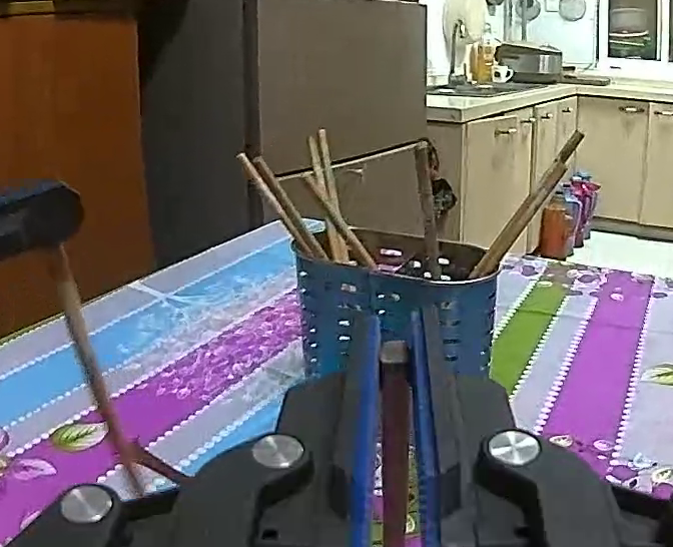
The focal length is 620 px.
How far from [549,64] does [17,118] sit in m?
2.676

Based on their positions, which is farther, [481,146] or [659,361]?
[481,146]

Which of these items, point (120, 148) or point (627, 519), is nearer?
point (627, 519)

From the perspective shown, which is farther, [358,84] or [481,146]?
[481,146]

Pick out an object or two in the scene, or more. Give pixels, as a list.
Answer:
- blue perforated plastic holder (394, 314)
- darker reddish chopstick (394, 504)

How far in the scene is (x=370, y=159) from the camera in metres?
1.333

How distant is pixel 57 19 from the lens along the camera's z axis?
37.29 inches

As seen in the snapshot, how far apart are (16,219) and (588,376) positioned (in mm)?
481

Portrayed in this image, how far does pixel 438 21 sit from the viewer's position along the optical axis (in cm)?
264.9

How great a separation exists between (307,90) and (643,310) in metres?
0.762

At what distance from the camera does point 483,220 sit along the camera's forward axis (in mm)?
2120

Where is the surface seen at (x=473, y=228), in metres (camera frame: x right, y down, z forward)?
(0.464, -0.148, 2.058)

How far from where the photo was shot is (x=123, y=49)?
107.9 centimetres

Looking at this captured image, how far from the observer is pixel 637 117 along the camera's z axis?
2789 mm

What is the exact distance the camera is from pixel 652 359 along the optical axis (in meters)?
0.522

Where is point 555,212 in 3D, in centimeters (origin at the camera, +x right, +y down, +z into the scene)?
(99.3, -26.2, 267.0)

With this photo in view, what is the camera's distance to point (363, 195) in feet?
4.382

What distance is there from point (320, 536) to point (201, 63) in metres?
1.177
